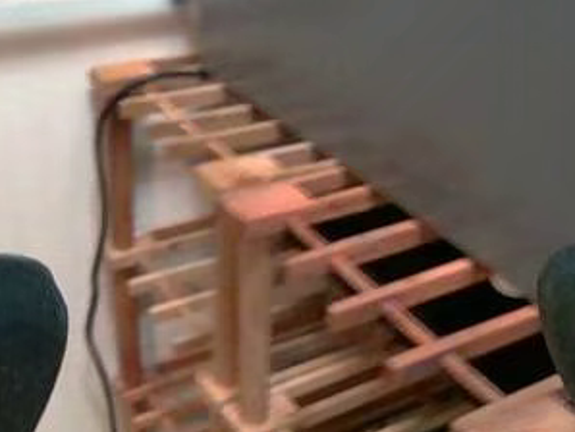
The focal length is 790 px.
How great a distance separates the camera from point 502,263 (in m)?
0.43

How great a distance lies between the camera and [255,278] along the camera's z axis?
0.50m

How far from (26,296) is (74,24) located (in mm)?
592

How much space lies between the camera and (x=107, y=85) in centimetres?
65.2

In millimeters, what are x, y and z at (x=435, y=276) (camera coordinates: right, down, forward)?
(81, 34, 436)

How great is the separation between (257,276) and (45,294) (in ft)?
1.34

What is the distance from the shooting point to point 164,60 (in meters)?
0.69

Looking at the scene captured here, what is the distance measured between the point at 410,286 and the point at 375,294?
2.1 centimetres

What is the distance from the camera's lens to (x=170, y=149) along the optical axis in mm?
571

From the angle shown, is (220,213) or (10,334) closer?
(10,334)

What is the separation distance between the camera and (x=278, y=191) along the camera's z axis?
0.50 m

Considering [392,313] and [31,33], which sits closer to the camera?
[392,313]

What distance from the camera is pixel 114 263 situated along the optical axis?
0.74 meters

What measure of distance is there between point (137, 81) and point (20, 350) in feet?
1.94

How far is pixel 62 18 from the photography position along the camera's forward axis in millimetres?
628

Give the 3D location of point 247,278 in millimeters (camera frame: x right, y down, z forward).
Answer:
(-25, 40, 501)

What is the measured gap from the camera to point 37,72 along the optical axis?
637mm

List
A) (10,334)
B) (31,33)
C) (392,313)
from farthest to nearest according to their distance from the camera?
(31,33), (392,313), (10,334)

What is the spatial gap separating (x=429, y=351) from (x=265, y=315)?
0.16 metres

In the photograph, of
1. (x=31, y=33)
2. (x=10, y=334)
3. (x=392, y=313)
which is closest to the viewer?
(x=10, y=334)

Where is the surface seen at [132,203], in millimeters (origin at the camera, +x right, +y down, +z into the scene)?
(-144, -11, 727)

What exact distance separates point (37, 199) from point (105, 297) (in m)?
0.14

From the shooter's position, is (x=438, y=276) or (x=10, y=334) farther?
(x=438, y=276)
